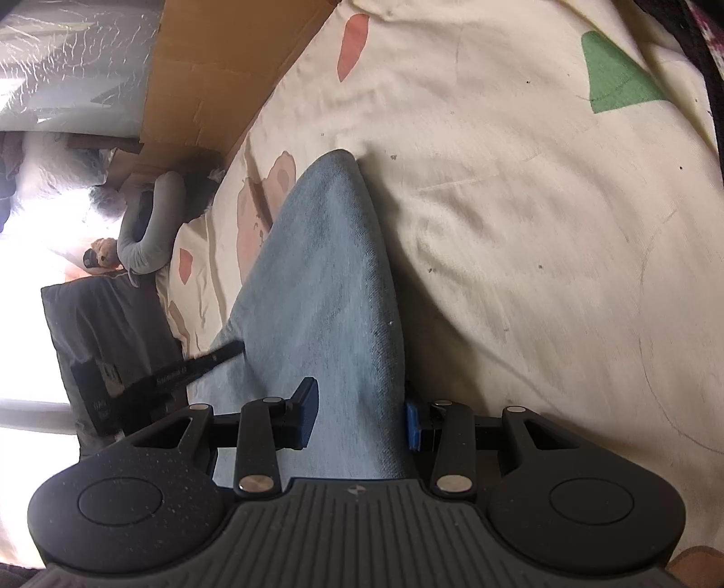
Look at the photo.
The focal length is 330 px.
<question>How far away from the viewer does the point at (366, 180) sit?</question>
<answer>19.0 cm</answer>
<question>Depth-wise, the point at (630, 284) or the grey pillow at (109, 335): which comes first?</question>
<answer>the point at (630, 284)</answer>
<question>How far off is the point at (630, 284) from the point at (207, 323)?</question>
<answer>63.4 cm</answer>
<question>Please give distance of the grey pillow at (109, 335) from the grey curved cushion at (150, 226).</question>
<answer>31.9 cm</answer>
